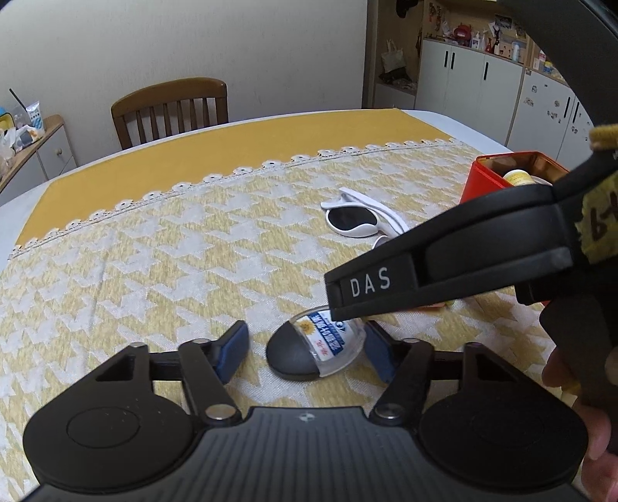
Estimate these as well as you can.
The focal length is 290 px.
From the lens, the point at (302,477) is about 39 millimeters away.
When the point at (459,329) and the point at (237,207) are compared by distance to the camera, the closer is the point at (459,329).
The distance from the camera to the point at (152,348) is 154 millimeters.
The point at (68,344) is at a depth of 147 millimeters.
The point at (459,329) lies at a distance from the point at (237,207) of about 207 millimeters.
